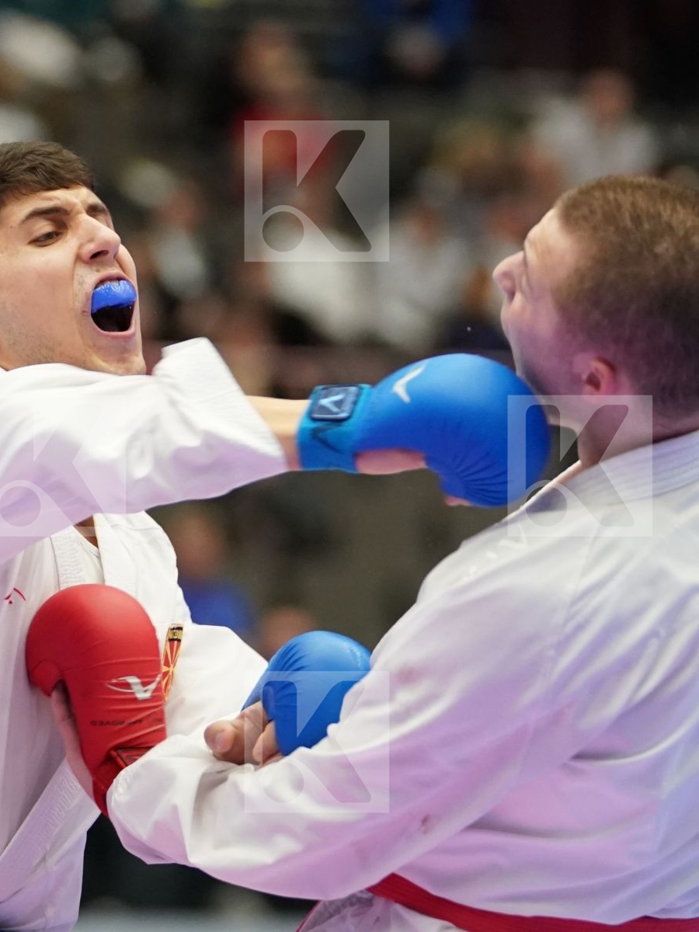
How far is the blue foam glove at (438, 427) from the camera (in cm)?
456.0
